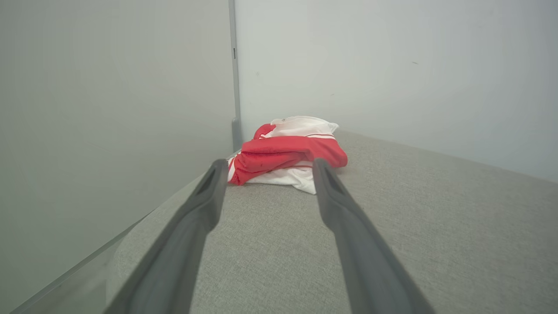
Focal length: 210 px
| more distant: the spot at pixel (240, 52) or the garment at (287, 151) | The spot at pixel (240, 52). |
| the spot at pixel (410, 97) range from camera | 58.5 centimeters. |
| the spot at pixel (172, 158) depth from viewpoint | 70.8 centimeters. |
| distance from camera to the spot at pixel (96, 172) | 51.4 centimeters. |
